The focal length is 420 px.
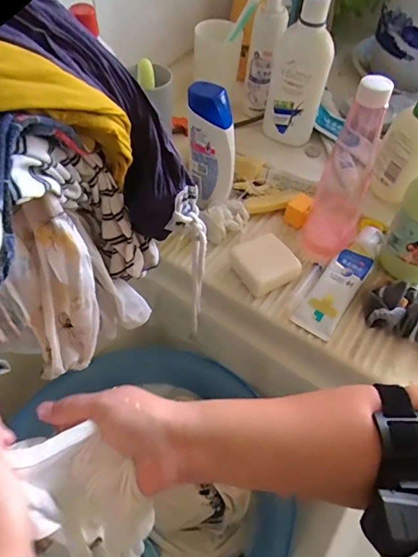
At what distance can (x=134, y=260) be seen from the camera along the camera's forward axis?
1.117ft

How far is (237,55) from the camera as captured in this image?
0.63 m

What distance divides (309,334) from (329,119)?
14.41 inches

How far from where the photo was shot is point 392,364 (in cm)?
44.6

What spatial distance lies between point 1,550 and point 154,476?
0.335 ft

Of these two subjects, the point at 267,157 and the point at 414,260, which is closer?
the point at 414,260

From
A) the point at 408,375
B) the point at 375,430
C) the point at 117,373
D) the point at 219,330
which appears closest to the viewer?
the point at 375,430

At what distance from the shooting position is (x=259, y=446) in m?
0.29

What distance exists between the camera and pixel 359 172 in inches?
22.41

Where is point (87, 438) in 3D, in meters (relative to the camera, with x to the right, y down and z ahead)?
(-0.087, 0.114, 0.296)

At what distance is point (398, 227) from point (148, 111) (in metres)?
0.32

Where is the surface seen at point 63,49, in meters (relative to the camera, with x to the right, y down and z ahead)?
(-0.079, -0.125, 0.228)

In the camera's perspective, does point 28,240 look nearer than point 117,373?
Yes

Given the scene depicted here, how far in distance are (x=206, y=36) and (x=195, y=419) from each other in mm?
538

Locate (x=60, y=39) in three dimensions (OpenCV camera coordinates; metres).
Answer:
(-0.081, -0.129, 0.226)

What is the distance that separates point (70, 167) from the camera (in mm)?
257

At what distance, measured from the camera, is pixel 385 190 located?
0.57 m

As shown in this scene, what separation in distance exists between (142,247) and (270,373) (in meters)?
0.27

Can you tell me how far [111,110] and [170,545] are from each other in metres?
0.52

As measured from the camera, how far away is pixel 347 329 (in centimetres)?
46.5

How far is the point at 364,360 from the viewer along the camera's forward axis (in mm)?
449

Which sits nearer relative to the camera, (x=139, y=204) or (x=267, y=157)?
(x=139, y=204)

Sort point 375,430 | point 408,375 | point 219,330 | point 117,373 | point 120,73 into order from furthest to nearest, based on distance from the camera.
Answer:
point 117,373, point 219,330, point 408,375, point 375,430, point 120,73
